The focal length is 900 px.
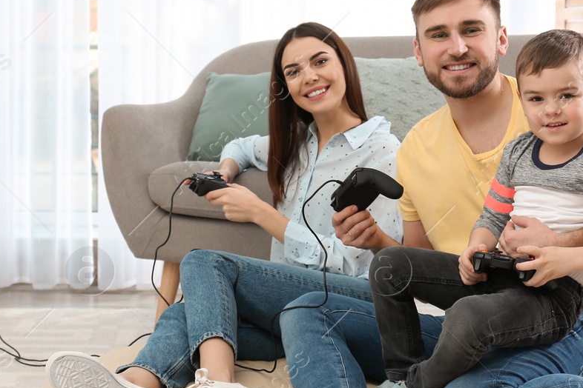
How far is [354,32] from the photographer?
327 cm

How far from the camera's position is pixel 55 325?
2602 mm

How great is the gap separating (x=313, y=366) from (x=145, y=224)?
1022 mm

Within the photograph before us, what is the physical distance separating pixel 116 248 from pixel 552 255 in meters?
2.13

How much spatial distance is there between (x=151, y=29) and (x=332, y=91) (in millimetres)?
1537

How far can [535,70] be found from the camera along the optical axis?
4.71 feet

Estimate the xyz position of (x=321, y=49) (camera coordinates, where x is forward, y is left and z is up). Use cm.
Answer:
(182, -6, 29)

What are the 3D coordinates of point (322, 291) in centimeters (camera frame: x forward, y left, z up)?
(173, -6, -18)

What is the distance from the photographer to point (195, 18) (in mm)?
3246

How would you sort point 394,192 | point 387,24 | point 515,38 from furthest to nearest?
point 387,24, point 515,38, point 394,192

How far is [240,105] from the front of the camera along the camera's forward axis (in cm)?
265

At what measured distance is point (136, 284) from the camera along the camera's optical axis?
3.25 meters

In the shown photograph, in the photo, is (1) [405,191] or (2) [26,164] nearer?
(1) [405,191]

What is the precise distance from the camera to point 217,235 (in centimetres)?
241

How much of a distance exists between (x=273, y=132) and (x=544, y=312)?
723mm

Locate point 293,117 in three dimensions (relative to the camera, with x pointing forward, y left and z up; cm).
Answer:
(193, 0, 16)

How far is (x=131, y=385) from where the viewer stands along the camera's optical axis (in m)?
1.57

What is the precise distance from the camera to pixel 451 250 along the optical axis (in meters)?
1.68

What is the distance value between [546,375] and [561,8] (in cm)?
190

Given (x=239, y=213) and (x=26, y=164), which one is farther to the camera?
(x=26, y=164)

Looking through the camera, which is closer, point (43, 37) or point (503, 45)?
point (503, 45)

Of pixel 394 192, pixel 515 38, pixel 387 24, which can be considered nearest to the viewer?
pixel 394 192

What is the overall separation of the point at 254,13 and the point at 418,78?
889mm
